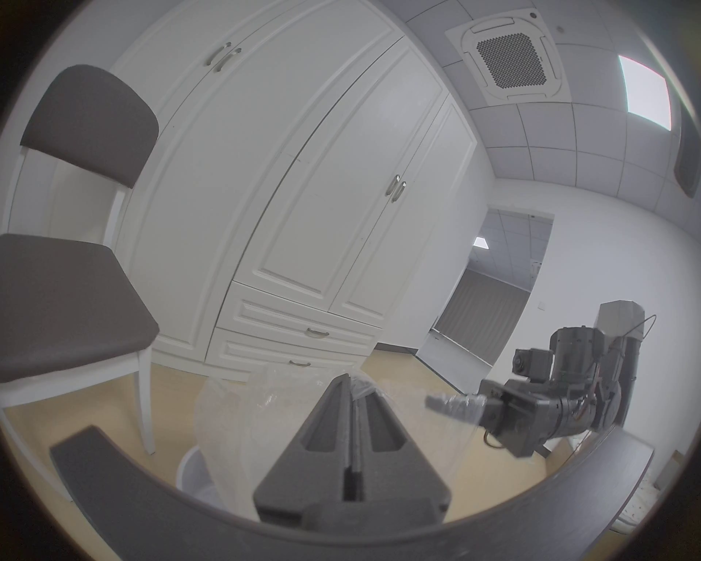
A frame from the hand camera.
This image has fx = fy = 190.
The distance from the camera to the surface at (523, 305) is 186.6 in.
The camera is separated from the surface at (255, 271) by 23.1 in.
The camera sees the surface at (498, 244) at a depth of 150.8 in.
Weighing the surface at (202, 192) against the surface at (196, 353) for camera distance, the nearer is the surface at (202, 192).
The straight-line distance between the surface at (523, 305) and the surface at (440, 262) is 210.3 in.
Judging by eye, the surface at (440, 262) is 80.8 in from the camera.
From the viewpoint of this photo, the surface at (355, 304) is 34.0 in away.
